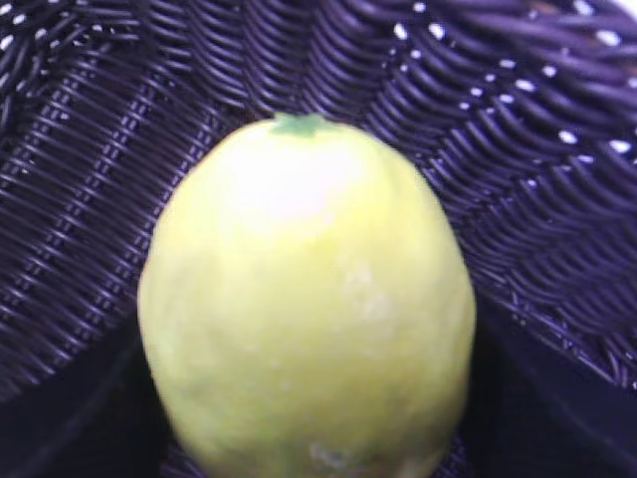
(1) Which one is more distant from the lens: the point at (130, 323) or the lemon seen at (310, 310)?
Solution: the point at (130, 323)
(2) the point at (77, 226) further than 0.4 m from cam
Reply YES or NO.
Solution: NO
